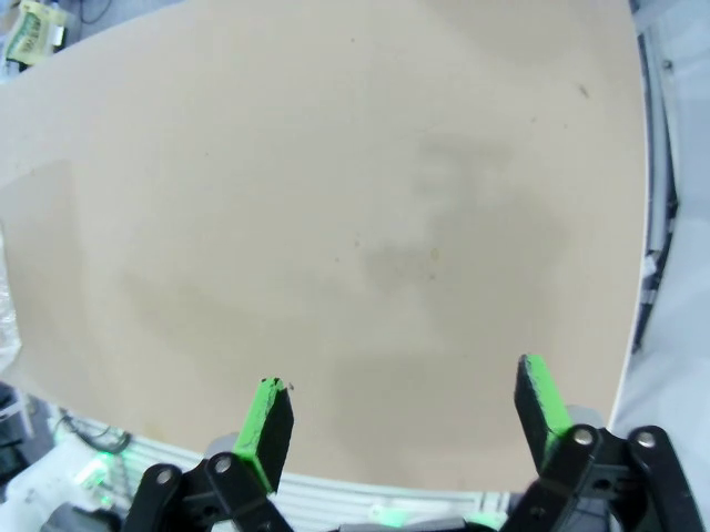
Measure pixel 249,262 to pixel 488,401, straight line.
A: 69.1 centimeters
B: 20.8 centimeters
C: 31.0 centimeters
D: 46.3 centimeters
-> C
Measure pixel 198,249 to pixel 326,343, straight line.
A: 17.8 centimeters
B: 69.9 centimeters
C: 44.3 centimeters
D: 28.1 centimeters
-> A
Measure pixel 343,440 to pixel 523,229, straight line.
A: 16.5 centimeters
B: 31.2 centimeters
-> B
camera to pixel 249,262 distance pls
A: 13.1 centimeters
B: 42.2 centimeters
C: 28.6 centimeters
D: 19.3 centimeters
-> B
Checking: how far is pixel 326,343 from my camera right now?
A: 42.8 centimeters
B: 124.6 centimeters
C: 87.2 centimeters
D: 61.1 centimeters
-> A
What distance separates pixel 343,440 from the camera?
A: 21.0 centimeters
B: 10.0 centimeters
C: 44.3 centimeters
-> C
